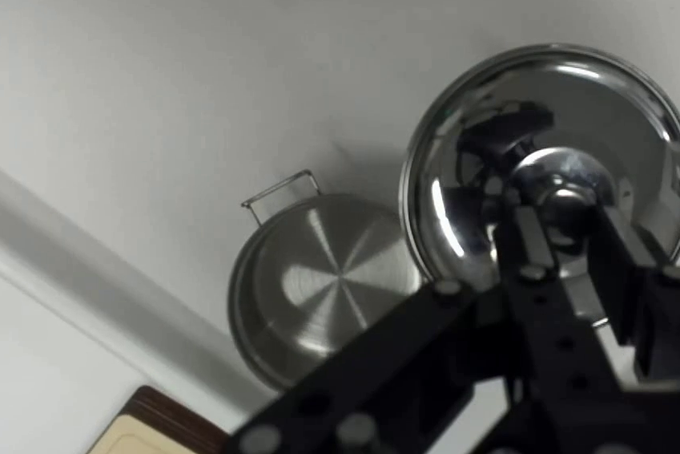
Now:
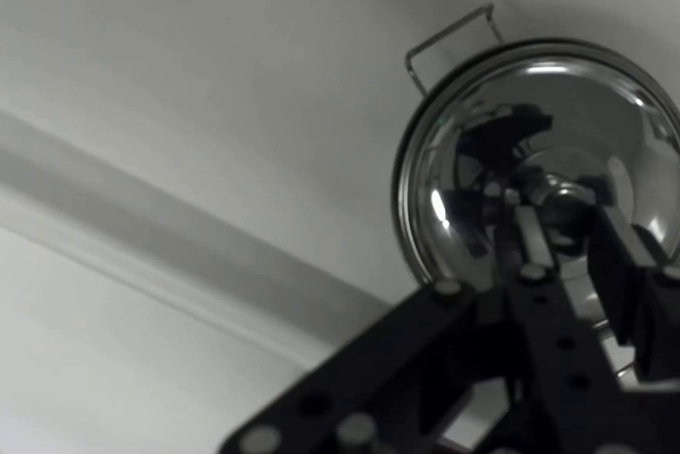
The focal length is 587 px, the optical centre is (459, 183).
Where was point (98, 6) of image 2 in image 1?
[50, 76]
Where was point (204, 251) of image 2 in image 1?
[93, 273]
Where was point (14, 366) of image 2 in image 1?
out of view
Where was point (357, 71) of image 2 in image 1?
[243, 167]
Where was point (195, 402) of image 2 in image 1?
[59, 381]
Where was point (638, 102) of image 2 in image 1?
moved
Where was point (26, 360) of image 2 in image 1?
out of view
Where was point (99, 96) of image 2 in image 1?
[35, 142]
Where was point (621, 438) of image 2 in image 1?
on the gripper
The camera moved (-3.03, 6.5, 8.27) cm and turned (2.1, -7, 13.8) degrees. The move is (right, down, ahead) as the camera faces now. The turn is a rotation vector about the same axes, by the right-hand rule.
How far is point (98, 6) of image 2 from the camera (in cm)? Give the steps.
Match in image 1: (50, 76)
Lens distortion: small
Without the rotation = (50, 76) rotated by (-2.1, 7, -13.8) degrees = (139, 189)
Disparity in y = 189 − 6 = 183 px
Pixels from centre = 189 − 183 = 6 px
Depth = (focal length × move down − pixels from centre × move ahead) ÷ disparity = (587 × 6.5 − 6 × 8.27) ÷ 183 = (3815.5 − 49.62) ÷ 183 = 3765.88 ÷ 183 = 20.6 cm
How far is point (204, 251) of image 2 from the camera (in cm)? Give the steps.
Match in image 1: (93, 273)
Lens distortion: small
Without the rotation = (93, 273) rotated by (-2.1, 7, -13.8) degrees = (215, 361)
Disparity in y = 361 − 251 = 110 px
Pixels from centre = 361 − 183 = 178 px
Depth = (focal length × move down − pixels from centre × move ahead) ÷ disparity = (587 × 6.5 − 178 × 8.27) ÷ 110 = (3815.5 − 1472.06) ÷ 110 = 2343.44 ÷ 110 = 21.3 cm
